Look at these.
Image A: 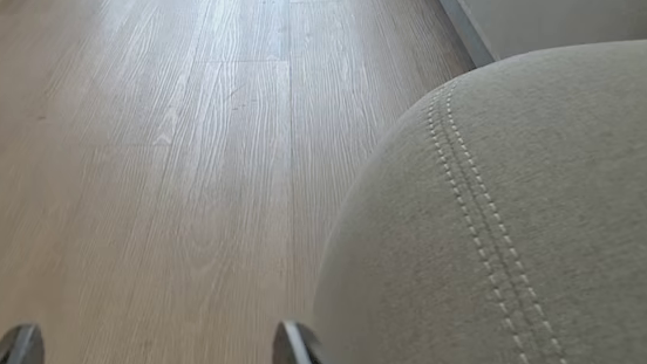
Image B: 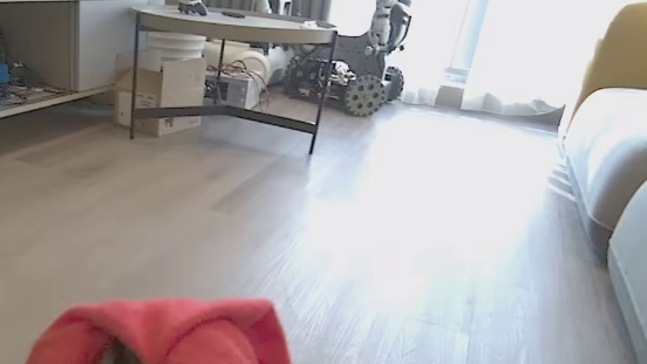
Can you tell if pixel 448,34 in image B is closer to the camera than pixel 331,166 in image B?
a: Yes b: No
b: No
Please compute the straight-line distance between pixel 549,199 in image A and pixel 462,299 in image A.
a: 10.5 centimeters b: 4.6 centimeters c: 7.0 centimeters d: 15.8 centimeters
b: 4.6 centimeters
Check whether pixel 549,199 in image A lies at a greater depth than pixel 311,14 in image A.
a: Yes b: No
b: No
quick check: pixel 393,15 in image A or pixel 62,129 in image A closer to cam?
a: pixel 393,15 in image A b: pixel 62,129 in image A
b: pixel 62,129 in image A
